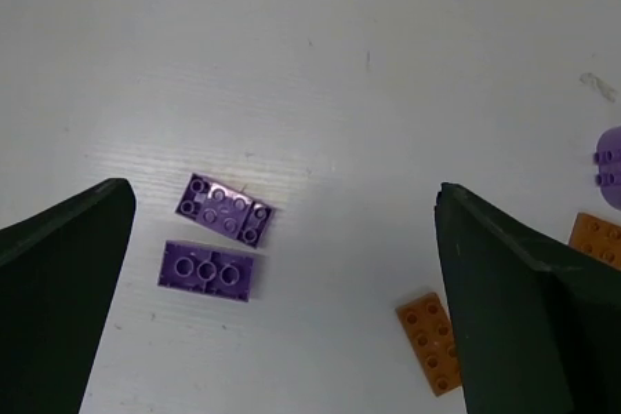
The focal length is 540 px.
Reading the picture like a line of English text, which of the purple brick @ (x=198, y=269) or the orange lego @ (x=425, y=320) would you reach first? the purple brick
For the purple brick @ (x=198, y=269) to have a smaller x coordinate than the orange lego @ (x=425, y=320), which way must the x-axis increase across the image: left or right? right
